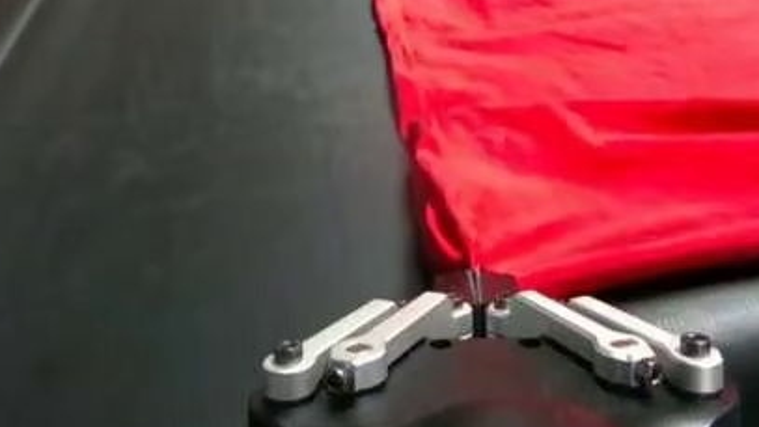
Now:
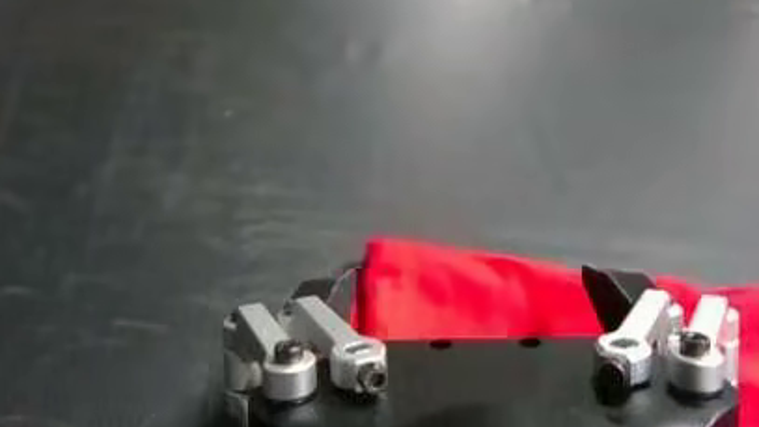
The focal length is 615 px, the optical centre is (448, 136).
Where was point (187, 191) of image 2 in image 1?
[272, 77]
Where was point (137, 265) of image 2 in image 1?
[257, 118]
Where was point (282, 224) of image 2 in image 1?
[341, 78]
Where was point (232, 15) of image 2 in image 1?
out of view
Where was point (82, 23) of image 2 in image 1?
[165, 12]
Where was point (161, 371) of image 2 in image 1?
[292, 159]
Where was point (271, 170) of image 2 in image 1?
[323, 54]
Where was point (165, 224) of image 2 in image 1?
[265, 96]
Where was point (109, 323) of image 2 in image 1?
[252, 146]
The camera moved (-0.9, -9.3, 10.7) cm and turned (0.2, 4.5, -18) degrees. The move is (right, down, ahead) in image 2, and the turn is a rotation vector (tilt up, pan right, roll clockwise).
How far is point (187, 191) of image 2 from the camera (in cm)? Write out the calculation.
In image 1: (272, 77)
Lens distortion: small
Without the rotation = (272, 77) rotated by (-0.2, -4.5, 18) degrees = (247, 17)
Shift in y = 17 - 191 = -174 px
Pixels from centre = 17 - 136 = -119 px
Depth = (focal length × move down - pixels from centre × move ahead) / shift = (615 × (-9.3) - (-119) × 10.7) / (-174) = (-5719.5 - (-1273.3)) / (-174) = -4446.2 / (-174) = 25.6 cm
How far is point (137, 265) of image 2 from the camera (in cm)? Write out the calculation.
In image 1: (257, 118)
Lens distortion: small
Without the rotation = (257, 118) rotated by (-0.2, -4.5, 18) degrees = (219, 52)
Shift in y = 52 - 265 = -213 px
Pixels from centre = 52 - 136 = -84 px
Depth = (focal length × move down - pixels from centre × move ahead) / shift = (615 × (-9.3) - (-84) × 10.7) / (-213) = (-5719.5 - (-898.8)) / (-213) = -4820.7 / (-213) = 22.6 cm
